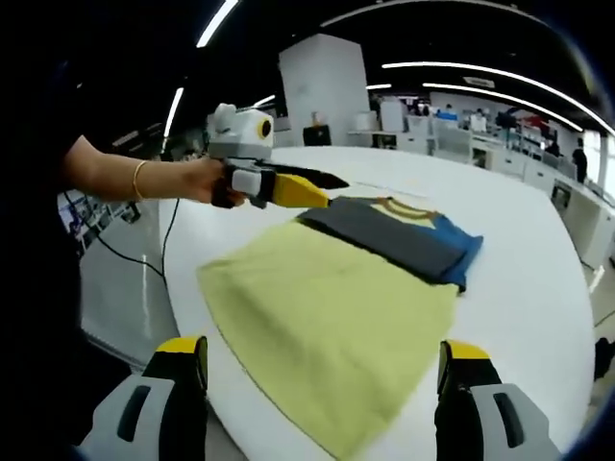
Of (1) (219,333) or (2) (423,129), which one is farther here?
(2) (423,129)

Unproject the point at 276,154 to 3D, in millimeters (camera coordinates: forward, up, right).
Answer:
(1410, 709, -327)

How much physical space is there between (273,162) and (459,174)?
724 millimetres

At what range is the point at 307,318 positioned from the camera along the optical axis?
9.12 inches

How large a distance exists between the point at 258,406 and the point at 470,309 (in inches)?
10.37

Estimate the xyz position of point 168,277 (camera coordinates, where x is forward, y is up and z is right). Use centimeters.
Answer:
(33.4, -6.1, -31.1)

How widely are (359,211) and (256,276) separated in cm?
24.6

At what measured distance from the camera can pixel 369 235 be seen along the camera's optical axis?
0.343 meters

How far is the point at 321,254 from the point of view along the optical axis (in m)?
0.328

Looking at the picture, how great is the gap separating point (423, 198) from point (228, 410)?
561mm

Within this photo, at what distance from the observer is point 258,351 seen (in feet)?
0.657

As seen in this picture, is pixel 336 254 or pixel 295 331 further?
pixel 336 254

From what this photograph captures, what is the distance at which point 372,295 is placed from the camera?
0.804ft

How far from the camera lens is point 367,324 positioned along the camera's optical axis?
0.213 m

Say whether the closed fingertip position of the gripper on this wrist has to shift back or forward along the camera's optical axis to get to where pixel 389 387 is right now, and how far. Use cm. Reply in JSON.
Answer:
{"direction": "forward", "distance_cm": 2.1}

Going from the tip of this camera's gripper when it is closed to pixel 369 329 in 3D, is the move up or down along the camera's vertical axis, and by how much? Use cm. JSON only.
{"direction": "down", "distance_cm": 3.5}

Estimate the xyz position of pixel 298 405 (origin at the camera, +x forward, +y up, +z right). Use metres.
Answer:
(0.146, -0.146, -0.019)

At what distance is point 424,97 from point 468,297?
6881 millimetres

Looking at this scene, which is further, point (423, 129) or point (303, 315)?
point (423, 129)

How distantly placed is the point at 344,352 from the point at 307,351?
0.039 meters

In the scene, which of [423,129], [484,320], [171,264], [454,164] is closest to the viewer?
[484,320]

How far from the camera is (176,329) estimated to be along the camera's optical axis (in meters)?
0.235

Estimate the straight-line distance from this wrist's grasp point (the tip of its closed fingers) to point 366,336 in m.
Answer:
0.091

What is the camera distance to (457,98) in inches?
149.53

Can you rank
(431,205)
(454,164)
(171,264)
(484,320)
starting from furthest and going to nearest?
(454,164), (431,205), (171,264), (484,320)

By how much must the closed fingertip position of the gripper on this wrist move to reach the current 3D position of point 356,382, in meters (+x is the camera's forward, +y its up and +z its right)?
(0.032, -0.072, 0.024)

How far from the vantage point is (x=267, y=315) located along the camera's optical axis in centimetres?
24.2
